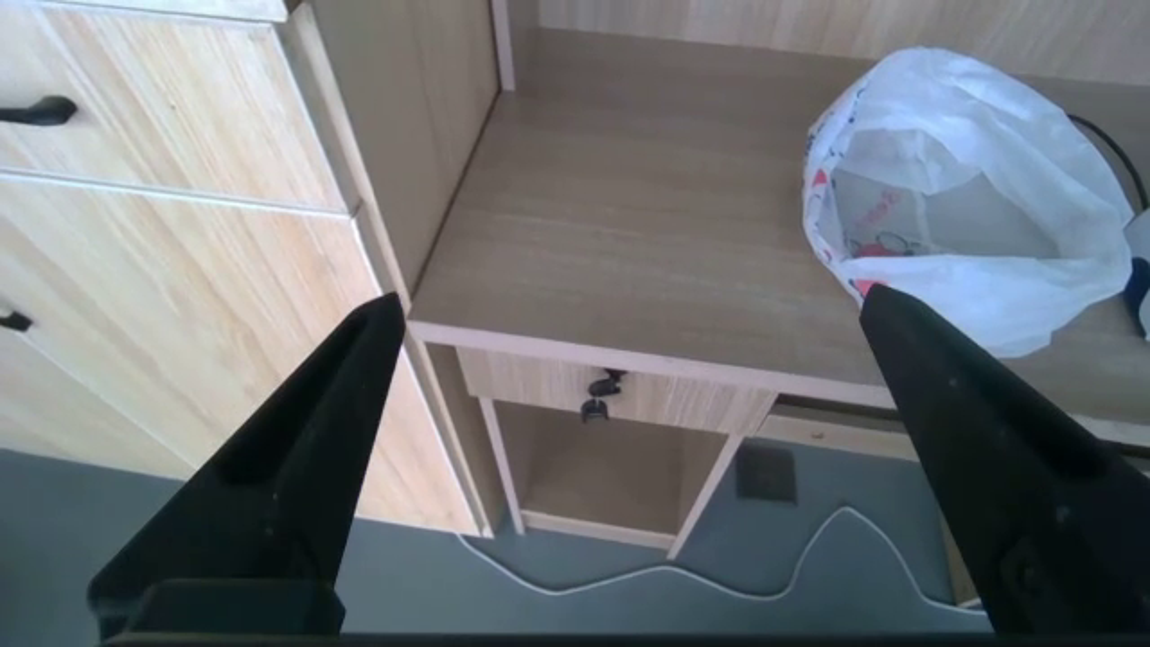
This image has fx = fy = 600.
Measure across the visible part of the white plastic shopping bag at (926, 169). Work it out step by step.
True span ≈ 26.7 cm
Endpoints: (852, 87), (1065, 323)
Apparent span = √((1065 - 852)² + (323 - 87)²) = 318 px
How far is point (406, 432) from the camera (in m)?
0.678
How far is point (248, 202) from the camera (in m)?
0.404
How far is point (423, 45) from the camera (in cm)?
44.7
